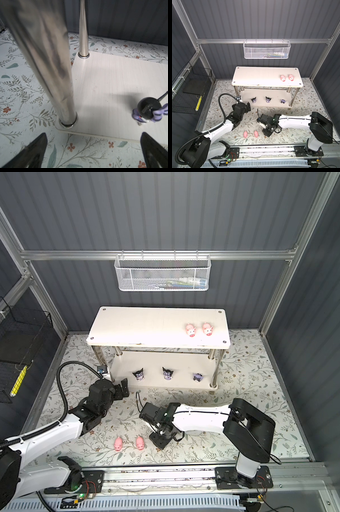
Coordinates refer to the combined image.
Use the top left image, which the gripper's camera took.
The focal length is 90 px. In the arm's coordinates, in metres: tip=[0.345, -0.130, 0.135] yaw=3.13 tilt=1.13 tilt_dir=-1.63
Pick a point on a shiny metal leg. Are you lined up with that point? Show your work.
Shiny metal leg: at (49, 58)
Spot straight below the gripper: (85, 151)
Offset right in the image ≈ -0.032 m
Offset up in the image ≈ 0.025 m
Image right, in the arm's axes = (cos(yaw), sin(yaw)) = (cos(3.13), sin(3.13)) = (-1.000, 0.012)
Image up, in the arm's axes = (-sin(yaw), cos(yaw)) = (-0.012, -1.000)
Move = offset right × image right + offset up × image up = -0.032 × (-1.000, 0.012) + 0.025 × (-0.012, -1.000) = (0.032, -0.025) m
Goal = tip + move = (0.345, -0.130) + (0.032, -0.025) = (0.377, -0.155) m
Distance to move = √(0.032² + (-0.025)²) = 0.041 m
Lined up (within 0.02 m)? 0.041 ≥ 0.02, so no
